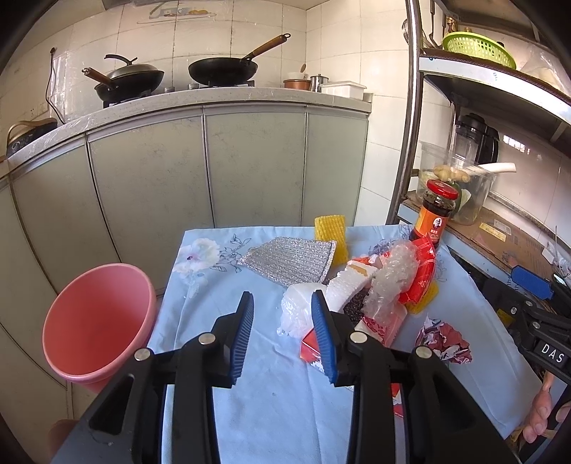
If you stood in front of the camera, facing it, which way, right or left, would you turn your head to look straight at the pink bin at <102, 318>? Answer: Right
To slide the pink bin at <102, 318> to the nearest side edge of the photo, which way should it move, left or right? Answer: Left
